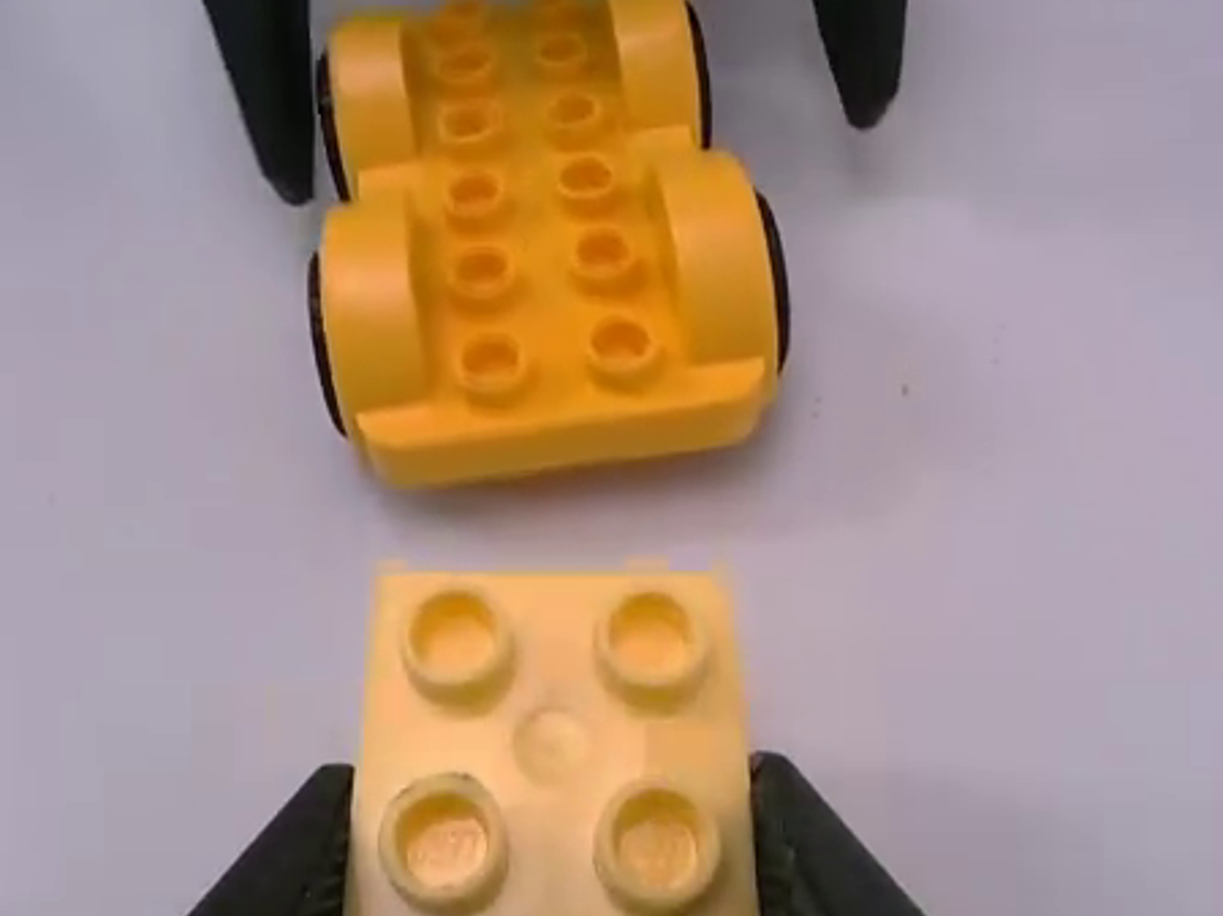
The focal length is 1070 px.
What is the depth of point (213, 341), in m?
0.17
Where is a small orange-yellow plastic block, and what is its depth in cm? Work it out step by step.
Position in the image: (553, 852)
Opposite edges: (351, 820), (748, 820)
Apparent size = 748 − 351 = 397 px
True size ≈ 3.1 cm
Depth = focal length × true size ÷ apparent size = 1070 × 3.1 ÷ 397 = 8.4 cm
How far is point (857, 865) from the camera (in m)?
0.07
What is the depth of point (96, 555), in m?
0.15
